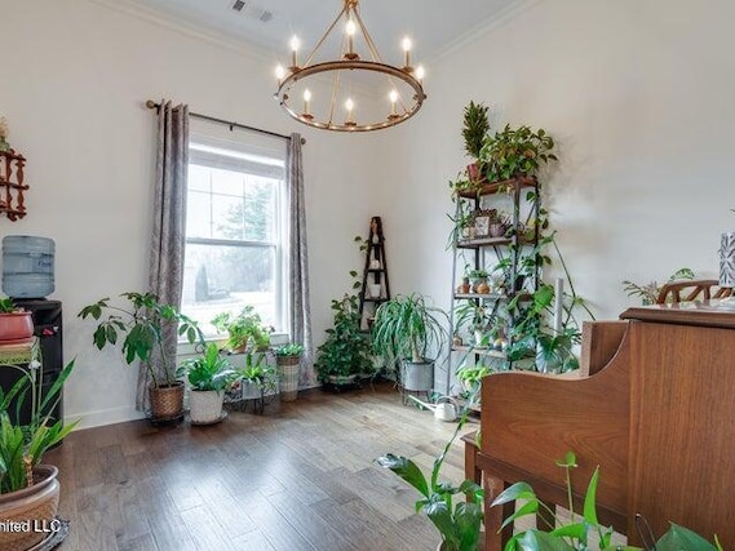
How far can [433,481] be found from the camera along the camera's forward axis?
1299mm

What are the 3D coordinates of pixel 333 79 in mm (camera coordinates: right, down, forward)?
(-361, -2094, 4427)

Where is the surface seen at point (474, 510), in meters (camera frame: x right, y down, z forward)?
(0.30, 0.65, 1.16)

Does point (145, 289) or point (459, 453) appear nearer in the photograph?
point (459, 453)

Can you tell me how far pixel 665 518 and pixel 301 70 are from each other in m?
2.12

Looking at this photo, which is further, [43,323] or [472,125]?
[472,125]

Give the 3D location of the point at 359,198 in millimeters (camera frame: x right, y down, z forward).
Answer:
(-90, -873, 4679)

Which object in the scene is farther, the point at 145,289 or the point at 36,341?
the point at 145,289

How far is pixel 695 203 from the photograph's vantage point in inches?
98.6

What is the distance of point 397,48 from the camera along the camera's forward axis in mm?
3940

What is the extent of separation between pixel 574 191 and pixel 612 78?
2.55 feet

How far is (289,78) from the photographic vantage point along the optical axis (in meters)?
2.09

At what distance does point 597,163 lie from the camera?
9.66 ft

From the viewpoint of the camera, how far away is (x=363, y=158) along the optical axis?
470cm

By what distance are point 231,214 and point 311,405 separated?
192 cm

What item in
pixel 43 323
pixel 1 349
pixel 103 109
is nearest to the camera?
pixel 1 349

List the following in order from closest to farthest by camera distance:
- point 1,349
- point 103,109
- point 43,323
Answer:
point 1,349, point 43,323, point 103,109

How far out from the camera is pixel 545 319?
320 cm

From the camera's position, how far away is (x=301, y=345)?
13.2ft

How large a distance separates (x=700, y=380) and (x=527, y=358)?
2.43 meters

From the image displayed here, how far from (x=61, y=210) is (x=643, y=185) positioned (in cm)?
406

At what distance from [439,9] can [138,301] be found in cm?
329

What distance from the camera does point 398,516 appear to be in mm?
2008
